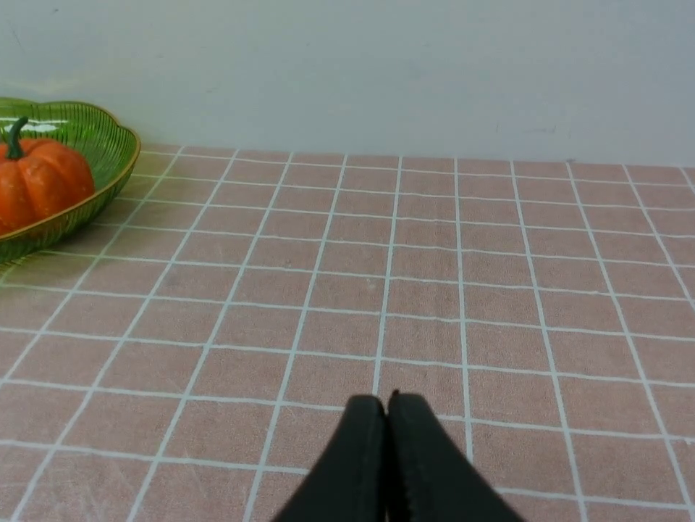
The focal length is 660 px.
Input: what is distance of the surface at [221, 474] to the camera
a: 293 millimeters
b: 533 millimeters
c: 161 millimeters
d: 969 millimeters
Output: a
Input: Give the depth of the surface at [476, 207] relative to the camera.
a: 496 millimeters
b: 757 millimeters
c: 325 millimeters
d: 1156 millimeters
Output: a
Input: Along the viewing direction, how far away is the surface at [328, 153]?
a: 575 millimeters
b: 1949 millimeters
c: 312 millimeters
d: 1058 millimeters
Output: a
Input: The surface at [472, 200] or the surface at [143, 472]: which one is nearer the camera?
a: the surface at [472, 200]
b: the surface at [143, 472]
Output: b
